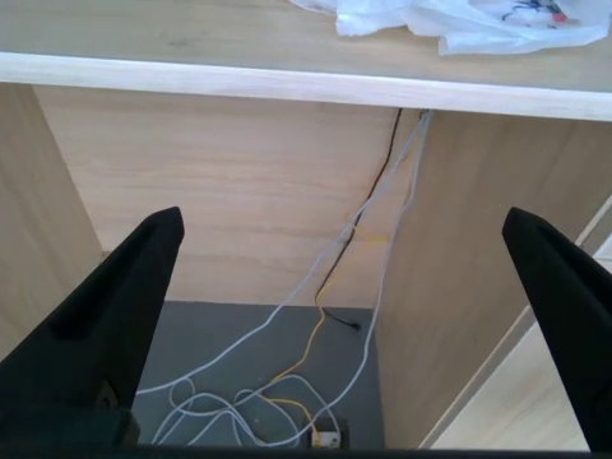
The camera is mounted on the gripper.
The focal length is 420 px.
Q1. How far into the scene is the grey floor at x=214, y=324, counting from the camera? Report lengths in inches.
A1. 47.7 in or so.

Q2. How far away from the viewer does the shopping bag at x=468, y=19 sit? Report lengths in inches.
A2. Roughly 9.7 in.

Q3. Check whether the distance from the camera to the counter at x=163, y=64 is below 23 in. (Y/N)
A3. Y

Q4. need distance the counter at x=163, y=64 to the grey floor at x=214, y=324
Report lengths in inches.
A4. I get 41.0 in.

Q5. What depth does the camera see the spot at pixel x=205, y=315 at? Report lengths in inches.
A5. Depth: 48.4 in.

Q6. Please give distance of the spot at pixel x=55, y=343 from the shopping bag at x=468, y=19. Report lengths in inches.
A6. Estimated: 10.4 in.

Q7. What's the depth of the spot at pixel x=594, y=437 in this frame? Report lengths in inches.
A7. 3.5 in, roughly.

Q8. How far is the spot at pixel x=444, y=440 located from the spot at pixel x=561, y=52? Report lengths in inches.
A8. 25.7 in

